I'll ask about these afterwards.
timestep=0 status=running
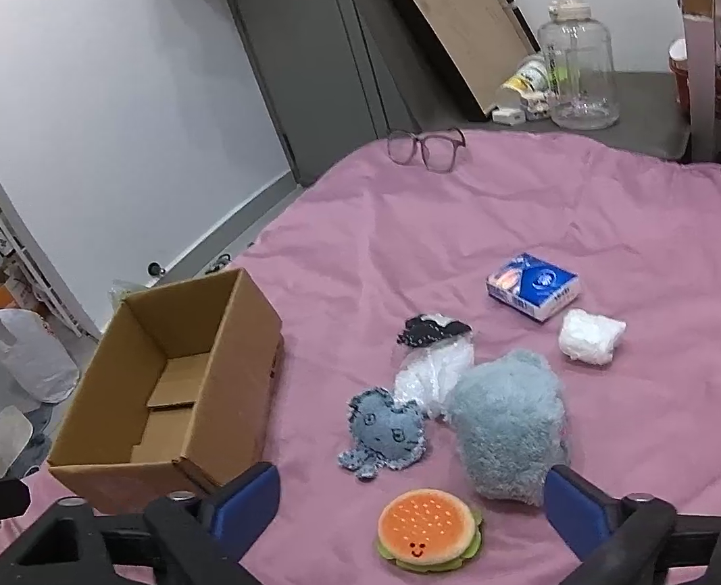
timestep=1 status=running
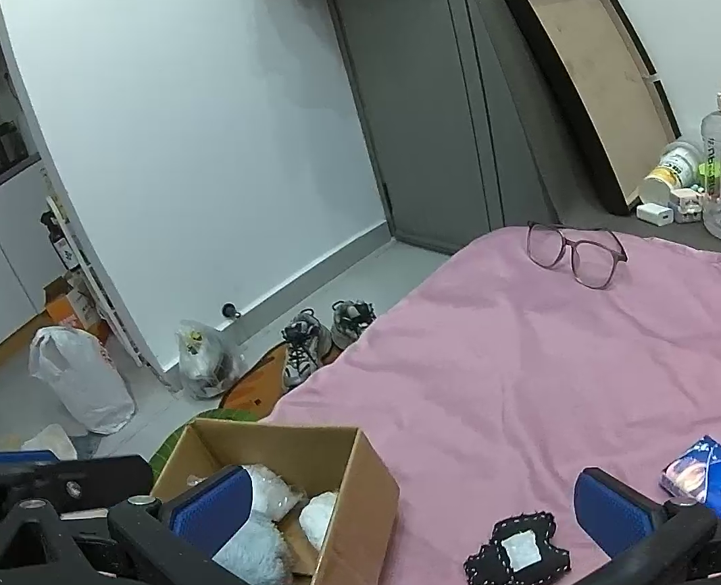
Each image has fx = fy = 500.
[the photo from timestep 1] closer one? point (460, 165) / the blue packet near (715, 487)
the blue packet near (715, 487)
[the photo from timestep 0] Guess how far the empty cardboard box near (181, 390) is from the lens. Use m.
0.487 meters
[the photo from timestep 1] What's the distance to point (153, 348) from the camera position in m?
1.354 meters
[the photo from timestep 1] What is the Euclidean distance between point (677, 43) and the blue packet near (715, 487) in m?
0.893 meters
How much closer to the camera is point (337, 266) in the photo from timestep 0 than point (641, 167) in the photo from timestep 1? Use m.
0.184 meters
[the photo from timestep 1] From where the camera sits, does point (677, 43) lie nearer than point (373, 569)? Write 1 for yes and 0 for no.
0
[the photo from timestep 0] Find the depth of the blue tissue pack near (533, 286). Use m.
0.415 meters
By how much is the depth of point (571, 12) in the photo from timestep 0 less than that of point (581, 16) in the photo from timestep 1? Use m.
0.111 meters
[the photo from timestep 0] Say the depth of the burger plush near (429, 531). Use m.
0.269 meters
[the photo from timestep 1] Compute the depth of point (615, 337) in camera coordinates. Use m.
0.433 meters
